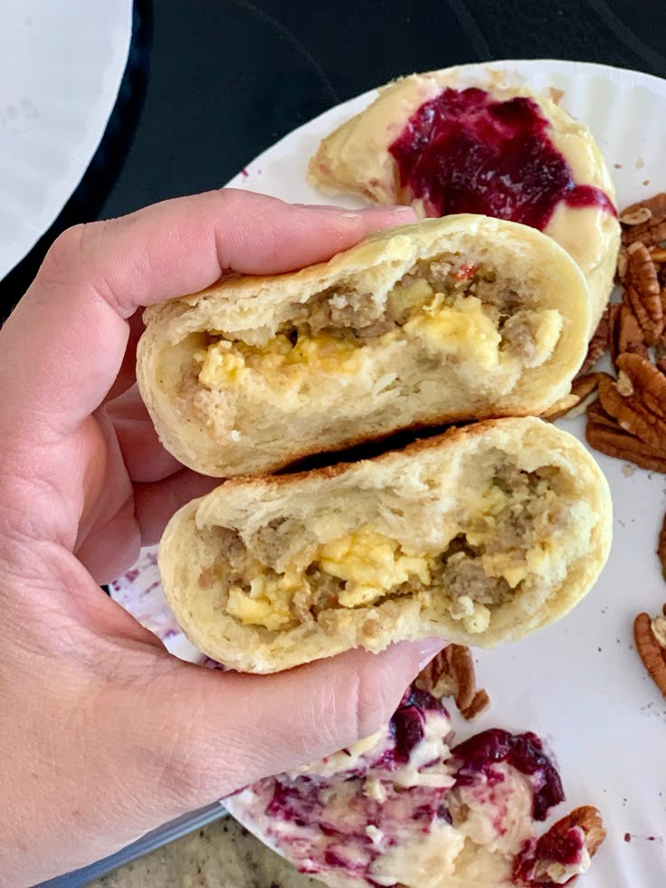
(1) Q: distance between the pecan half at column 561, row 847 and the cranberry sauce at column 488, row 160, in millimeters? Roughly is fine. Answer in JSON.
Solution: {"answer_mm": 170}
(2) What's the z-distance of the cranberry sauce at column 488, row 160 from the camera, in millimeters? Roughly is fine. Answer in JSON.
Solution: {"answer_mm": 314}
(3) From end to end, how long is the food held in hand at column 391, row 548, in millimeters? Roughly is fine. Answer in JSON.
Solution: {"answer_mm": 80}
